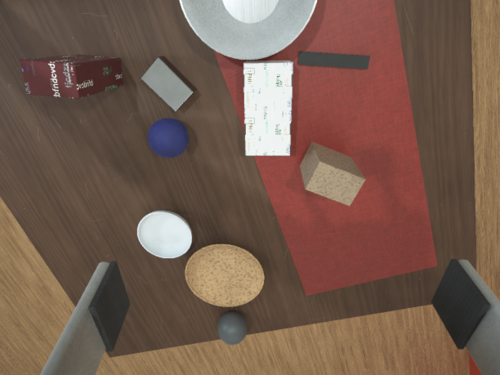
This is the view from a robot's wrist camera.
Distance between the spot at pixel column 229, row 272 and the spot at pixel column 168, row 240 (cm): 12
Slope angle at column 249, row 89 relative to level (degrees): 0
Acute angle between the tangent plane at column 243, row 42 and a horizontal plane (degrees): 53
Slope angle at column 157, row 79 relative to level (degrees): 0
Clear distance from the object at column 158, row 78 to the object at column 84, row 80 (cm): 4
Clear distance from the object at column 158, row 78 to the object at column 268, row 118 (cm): 7
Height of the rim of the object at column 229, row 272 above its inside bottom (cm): 1
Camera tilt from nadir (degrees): 26
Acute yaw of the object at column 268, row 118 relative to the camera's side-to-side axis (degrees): 89
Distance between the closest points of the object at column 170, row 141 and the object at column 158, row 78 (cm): 1
